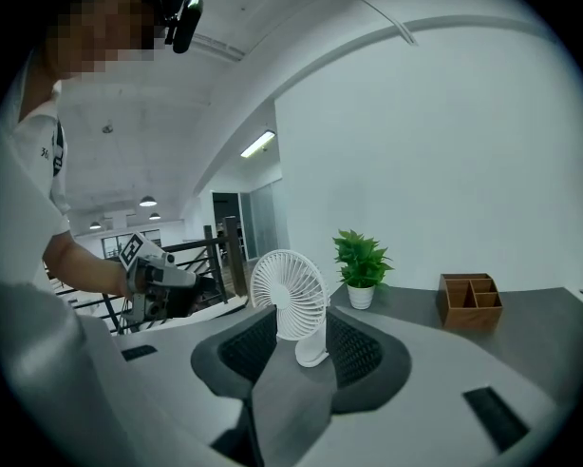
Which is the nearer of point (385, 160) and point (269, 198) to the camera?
point (385, 160)

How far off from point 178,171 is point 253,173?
2496mm

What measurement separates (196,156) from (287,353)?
3473mm

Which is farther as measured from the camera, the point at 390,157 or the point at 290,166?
the point at 290,166

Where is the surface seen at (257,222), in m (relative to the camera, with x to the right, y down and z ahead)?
(-1.049, -0.355, 4.405)

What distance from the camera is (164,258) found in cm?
22.7

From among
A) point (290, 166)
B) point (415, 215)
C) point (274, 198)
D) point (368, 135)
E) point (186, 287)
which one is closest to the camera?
point (186, 287)

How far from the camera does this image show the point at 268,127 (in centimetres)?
242.8

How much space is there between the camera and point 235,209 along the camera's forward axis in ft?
14.20

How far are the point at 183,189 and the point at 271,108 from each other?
4.10m

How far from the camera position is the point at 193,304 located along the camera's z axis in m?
0.20

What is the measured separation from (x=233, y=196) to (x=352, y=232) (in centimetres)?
443.0

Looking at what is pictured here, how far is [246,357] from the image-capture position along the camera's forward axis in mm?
67

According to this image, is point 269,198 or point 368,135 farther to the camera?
point 269,198

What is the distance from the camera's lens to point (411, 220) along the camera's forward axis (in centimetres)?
48.6

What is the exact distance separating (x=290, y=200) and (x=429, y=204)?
30.20 inches

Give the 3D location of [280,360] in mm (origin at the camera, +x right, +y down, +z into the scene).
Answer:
(-32, 327, 295)

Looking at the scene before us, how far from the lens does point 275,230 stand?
12.851ft

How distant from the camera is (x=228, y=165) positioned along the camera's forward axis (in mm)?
3859

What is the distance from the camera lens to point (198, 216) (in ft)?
12.32

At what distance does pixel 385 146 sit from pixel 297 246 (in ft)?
2.45

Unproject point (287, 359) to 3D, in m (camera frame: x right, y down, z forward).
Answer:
(-0.014, 0.324, 0.300)

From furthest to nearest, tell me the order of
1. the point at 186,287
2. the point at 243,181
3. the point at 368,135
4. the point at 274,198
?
the point at 243,181
the point at 274,198
the point at 368,135
the point at 186,287
